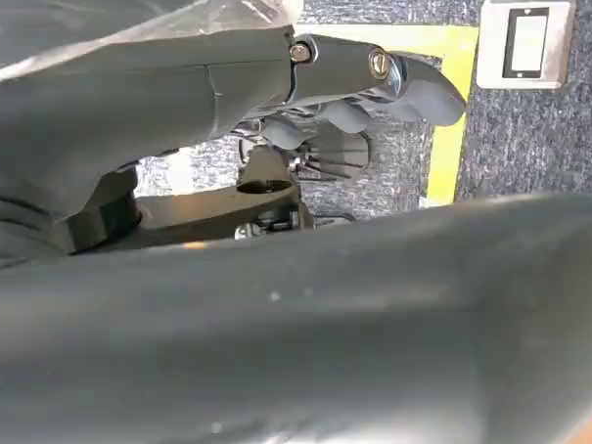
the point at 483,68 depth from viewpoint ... 52 centimetres
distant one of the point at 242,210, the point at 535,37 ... The point at 535,37
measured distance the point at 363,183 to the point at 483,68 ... 23 centimetres
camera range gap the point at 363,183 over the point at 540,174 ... 11 centimetres
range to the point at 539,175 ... 53 centimetres
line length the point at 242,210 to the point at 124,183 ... 8 centimetres
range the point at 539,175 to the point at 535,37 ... 18 centimetres
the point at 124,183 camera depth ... 24 centimetres
